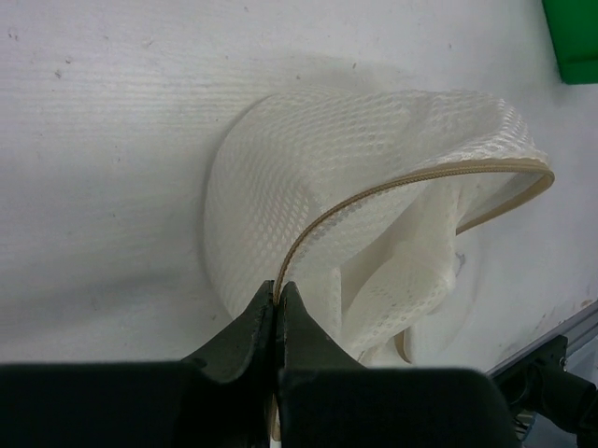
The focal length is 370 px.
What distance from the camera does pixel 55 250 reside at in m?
0.16

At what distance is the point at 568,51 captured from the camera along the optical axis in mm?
362

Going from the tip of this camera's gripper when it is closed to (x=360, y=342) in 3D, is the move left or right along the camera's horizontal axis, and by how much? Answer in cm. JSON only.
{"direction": "right", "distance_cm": 3.9}

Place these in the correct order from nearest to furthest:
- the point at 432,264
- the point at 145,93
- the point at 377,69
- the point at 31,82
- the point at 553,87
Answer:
the point at 31,82
the point at 145,93
the point at 432,264
the point at 377,69
the point at 553,87

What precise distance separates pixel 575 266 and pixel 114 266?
0.59 m

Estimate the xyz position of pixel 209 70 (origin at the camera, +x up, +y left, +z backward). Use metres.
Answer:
(0.079, 0.048, -0.182)

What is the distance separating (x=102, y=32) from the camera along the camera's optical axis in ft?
0.50

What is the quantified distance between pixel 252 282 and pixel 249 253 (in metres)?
0.01

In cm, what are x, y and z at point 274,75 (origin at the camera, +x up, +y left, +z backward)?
(8.5, 1.7, -20.2)

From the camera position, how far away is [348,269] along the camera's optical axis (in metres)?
0.23

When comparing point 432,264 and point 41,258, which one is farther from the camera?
point 432,264

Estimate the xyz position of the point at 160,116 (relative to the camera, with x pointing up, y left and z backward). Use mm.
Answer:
(53, 69, -173)

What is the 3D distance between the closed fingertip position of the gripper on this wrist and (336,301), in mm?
26

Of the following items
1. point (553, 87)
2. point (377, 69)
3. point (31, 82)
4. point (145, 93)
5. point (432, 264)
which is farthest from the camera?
point (553, 87)

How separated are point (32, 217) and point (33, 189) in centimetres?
1.1

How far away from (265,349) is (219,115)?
0.463 feet

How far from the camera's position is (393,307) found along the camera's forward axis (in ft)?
0.69

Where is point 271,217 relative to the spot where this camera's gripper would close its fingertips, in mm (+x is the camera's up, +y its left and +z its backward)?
(28, 7, -11)

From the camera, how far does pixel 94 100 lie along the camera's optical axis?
0.16m

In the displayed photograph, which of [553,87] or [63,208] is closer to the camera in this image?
[63,208]

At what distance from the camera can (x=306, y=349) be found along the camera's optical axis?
81 mm

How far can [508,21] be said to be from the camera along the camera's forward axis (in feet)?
1.04

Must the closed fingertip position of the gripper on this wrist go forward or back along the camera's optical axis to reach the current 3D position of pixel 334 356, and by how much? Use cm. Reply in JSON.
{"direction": "back", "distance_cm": 7.1}

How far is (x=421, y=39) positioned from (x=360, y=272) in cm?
17.5

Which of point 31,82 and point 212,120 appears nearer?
point 31,82

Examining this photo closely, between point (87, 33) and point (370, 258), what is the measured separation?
18.4 cm

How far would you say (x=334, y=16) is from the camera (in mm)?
217
